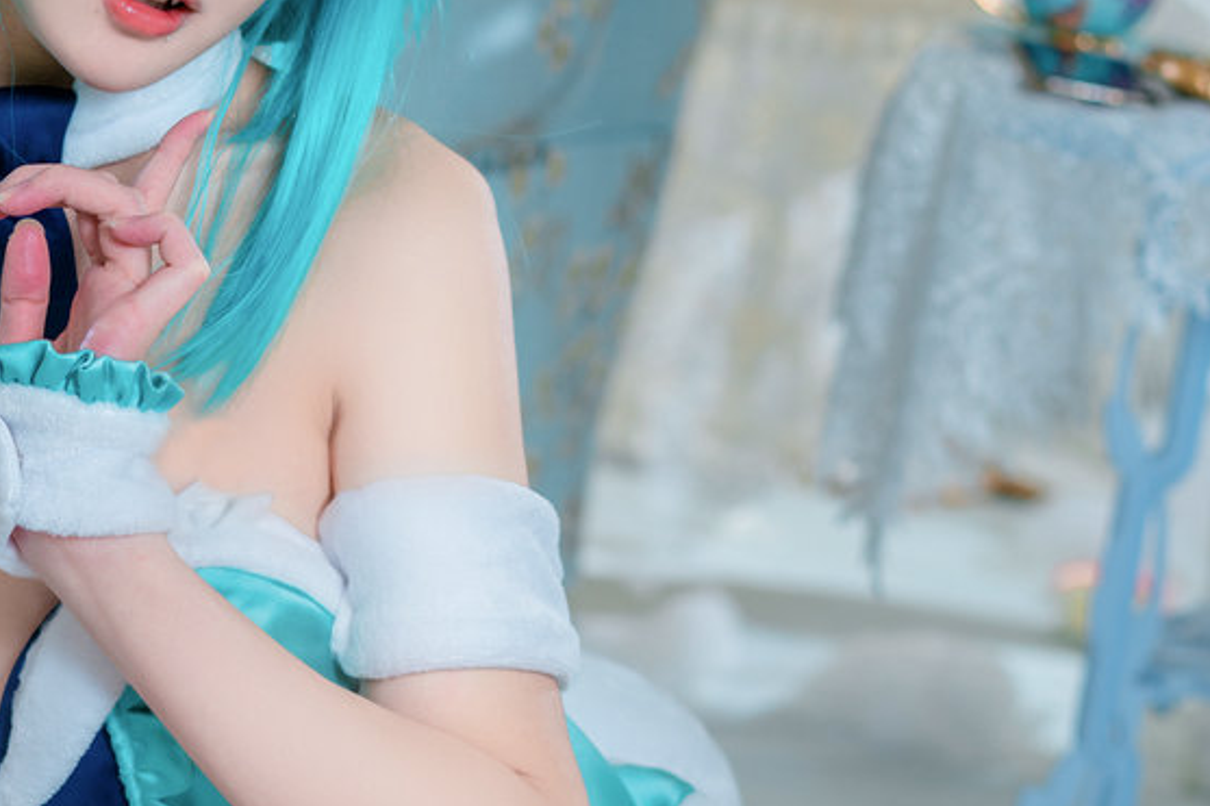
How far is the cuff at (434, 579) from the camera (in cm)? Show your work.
Edge pixels: (321, 545), (559, 545)
Real span ≈ 9.0 cm
Span in pixels = 559 - 321 = 238 px
Focal length ≈ 4480 px
Distance from the camera = focal length × real span / span in pixels = 4480 × 9.0 / 238 = 169.4 cm
